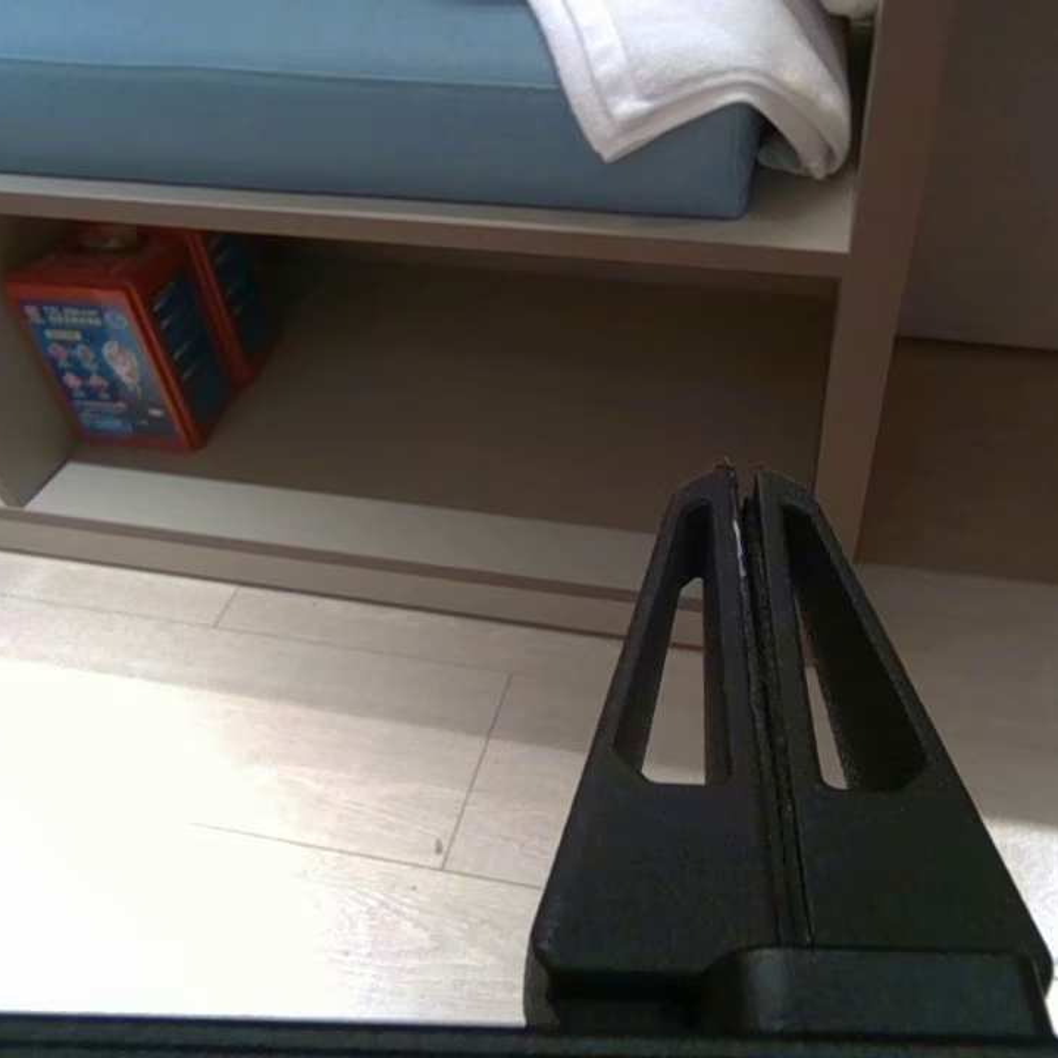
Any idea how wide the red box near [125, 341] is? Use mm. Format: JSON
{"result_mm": 160}

